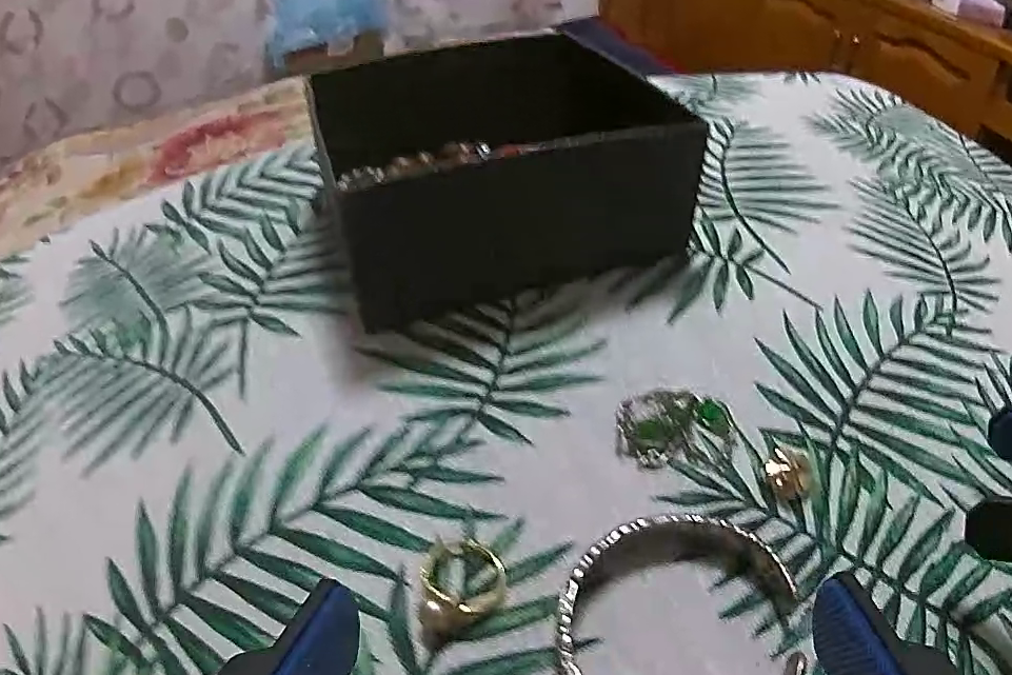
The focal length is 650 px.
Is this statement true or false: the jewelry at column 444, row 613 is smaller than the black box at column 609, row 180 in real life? true
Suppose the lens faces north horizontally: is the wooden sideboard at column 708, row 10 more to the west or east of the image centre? east
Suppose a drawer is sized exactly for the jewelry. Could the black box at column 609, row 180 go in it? no
